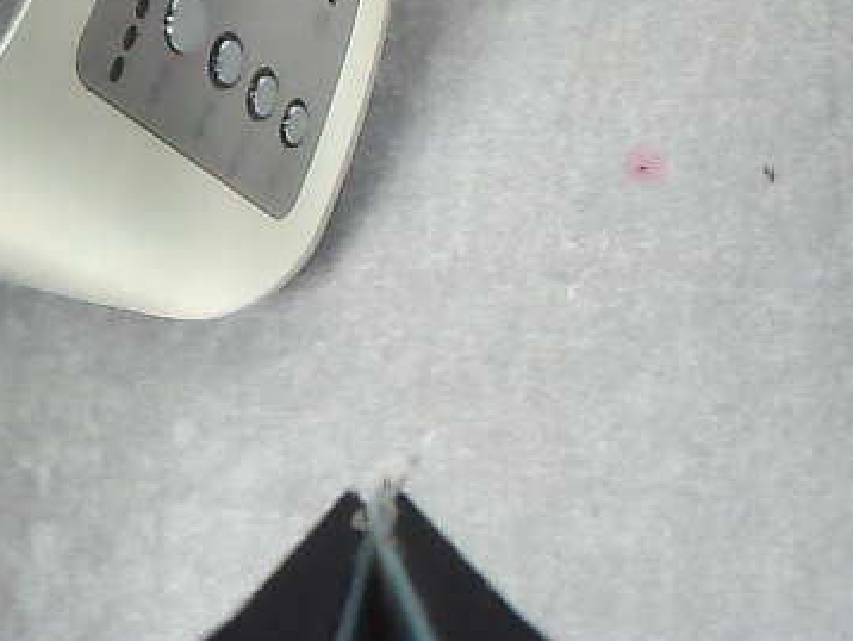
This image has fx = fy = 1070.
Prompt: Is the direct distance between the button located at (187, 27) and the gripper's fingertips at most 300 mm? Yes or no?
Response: yes

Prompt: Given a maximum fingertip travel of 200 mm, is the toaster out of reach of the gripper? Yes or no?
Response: no

